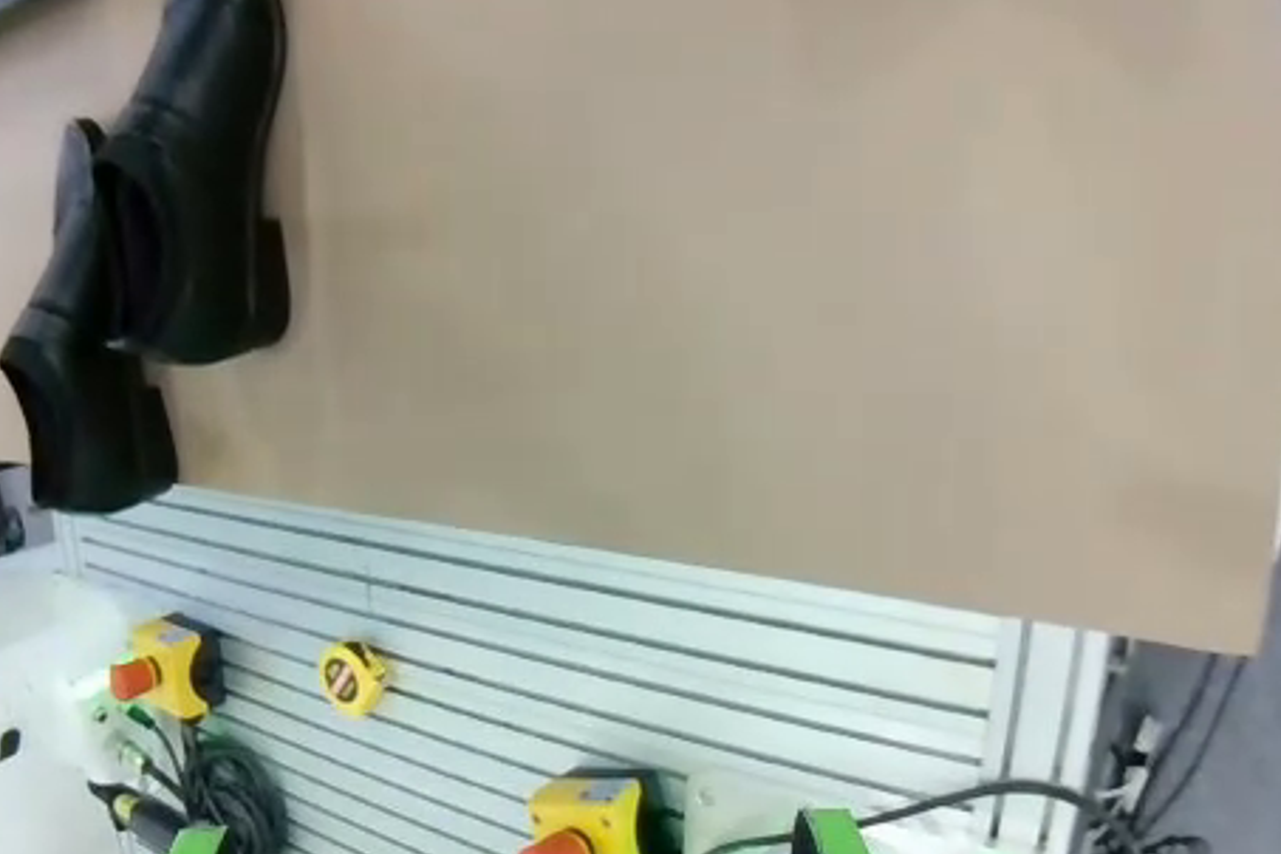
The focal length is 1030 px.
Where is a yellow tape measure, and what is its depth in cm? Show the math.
Position in the image: (352, 671)
Edges: (326, 651), (378, 703)
Size in the image = √((378 − 326)² + (703 − 651)²) = 74 px
Actual size ≈ 6.2 cm
Distance = focal length × actual size / size in the image = 1030 × 6.2 / 74 = 86.3 cm
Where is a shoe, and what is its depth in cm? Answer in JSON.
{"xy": [196, 253], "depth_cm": 51.0}
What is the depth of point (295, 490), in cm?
62.0
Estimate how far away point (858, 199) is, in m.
0.370
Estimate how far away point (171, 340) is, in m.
0.526
